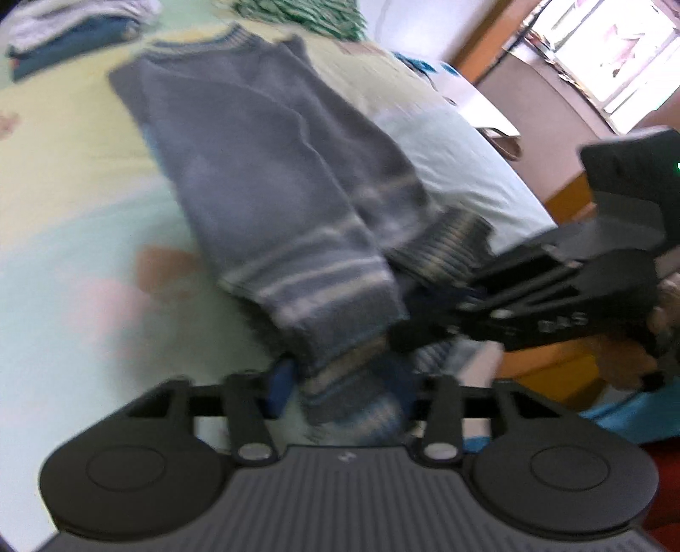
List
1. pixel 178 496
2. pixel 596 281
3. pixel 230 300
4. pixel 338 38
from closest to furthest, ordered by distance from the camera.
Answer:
1. pixel 178 496
2. pixel 596 281
3. pixel 230 300
4. pixel 338 38

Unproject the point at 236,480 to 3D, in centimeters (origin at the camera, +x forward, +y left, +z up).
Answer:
(4.6, 2.1, -3.6)

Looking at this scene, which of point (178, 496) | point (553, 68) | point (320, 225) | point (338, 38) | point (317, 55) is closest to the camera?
point (178, 496)

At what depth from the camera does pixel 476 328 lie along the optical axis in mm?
138

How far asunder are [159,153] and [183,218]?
0.06m

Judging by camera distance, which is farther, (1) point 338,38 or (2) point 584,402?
(2) point 584,402

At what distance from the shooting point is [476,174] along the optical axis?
0.40 m

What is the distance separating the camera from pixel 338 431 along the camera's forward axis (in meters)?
0.16

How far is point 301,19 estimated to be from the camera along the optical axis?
17.02 inches

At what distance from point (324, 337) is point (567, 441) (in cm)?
12.2

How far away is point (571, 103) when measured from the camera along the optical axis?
165.6 centimetres

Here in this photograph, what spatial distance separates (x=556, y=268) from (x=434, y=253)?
3.84 inches

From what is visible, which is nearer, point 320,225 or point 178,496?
point 178,496

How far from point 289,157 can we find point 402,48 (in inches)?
44.62

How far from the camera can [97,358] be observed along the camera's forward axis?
136 millimetres

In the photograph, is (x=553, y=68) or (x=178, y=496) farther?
(x=553, y=68)

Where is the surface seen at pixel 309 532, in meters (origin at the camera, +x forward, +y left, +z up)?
(0.037, 0.006, -0.038)

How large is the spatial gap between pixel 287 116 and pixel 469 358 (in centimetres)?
25.8

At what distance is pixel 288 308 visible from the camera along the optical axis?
159 millimetres

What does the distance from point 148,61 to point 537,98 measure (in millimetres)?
2522

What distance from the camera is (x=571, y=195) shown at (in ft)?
4.05

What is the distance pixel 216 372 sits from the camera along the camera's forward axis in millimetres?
166

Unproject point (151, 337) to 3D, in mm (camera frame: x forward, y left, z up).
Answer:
(157, 116, -32)
